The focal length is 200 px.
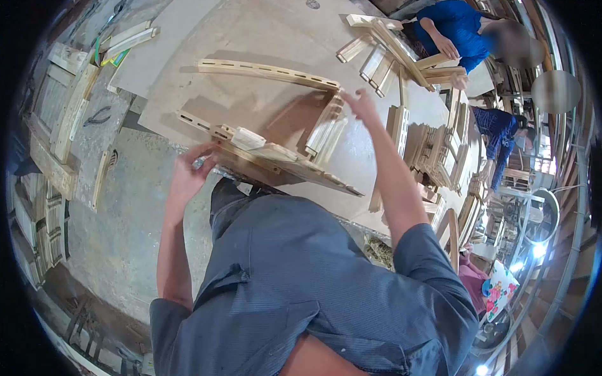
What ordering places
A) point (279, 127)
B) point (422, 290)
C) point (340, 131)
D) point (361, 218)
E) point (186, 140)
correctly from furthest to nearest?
point (361, 218) > point (340, 131) > point (279, 127) > point (186, 140) > point (422, 290)

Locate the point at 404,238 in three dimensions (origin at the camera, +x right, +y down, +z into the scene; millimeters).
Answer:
(186, 92, 308)

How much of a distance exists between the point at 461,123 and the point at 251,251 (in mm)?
1384

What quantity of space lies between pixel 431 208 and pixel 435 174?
0.175m

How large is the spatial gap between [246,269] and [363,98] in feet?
1.596

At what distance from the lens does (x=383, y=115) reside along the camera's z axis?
2.252 ft

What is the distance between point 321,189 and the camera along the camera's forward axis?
0.636m

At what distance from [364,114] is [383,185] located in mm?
184

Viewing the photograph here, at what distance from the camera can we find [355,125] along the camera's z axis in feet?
2.039

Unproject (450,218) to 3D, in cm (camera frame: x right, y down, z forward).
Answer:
(93.5, 19.7, 94.8)

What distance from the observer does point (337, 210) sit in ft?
2.197

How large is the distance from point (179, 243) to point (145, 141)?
108.6 centimetres

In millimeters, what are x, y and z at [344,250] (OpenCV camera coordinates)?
(68, 98, 287)

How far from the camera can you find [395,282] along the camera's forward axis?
0.223 metres

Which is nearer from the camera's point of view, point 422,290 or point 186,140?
point 422,290

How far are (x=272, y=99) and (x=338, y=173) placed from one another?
1.065 feet

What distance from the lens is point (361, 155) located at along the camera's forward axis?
0.646 metres

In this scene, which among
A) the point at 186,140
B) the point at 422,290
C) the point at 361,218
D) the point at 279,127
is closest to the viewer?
the point at 422,290

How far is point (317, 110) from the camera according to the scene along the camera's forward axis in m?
0.572

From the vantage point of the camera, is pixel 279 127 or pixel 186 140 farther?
pixel 279 127

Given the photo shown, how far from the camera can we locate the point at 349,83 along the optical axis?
60.0 cm

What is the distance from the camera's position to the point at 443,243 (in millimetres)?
1045
